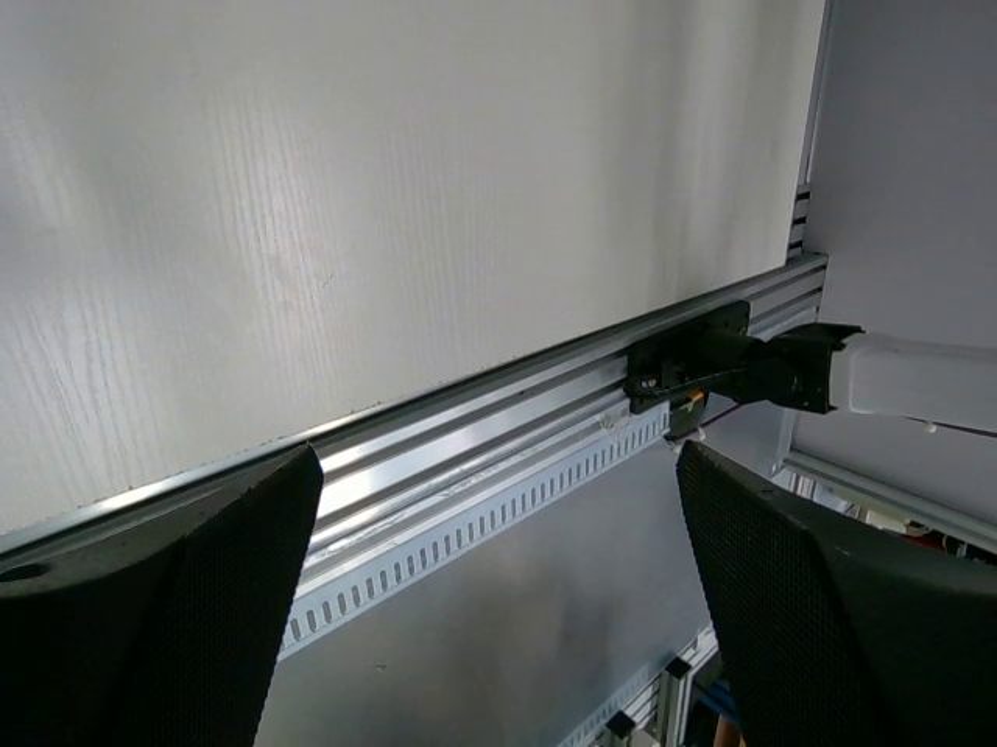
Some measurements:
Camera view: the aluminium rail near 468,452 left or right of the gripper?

left

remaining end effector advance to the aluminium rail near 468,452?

16.4 cm

